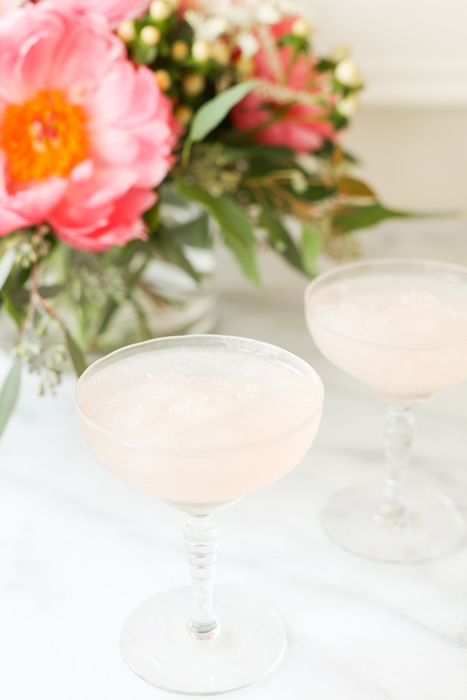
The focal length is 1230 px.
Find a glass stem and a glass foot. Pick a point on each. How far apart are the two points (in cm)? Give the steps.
Glass stem: at (202, 573), depth ≈ 50.5 cm
Glass foot: at (204, 657), depth ≈ 51.0 cm
Difference in the image plane ≈ 3.6 cm
Depth difference = 51.0 - 50.5 = 0.5 cm
Straight-line distance = √(difference in the image plane² + depth difference²) = √(3.6² + 0.5²) = 3.6 cm
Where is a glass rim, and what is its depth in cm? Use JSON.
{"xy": [198, 451], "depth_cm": 44.0}
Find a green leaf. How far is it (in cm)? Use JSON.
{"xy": [227, 225], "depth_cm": 62.4}
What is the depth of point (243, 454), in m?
0.442
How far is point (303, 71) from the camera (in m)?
0.651
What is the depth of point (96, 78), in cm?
57.1
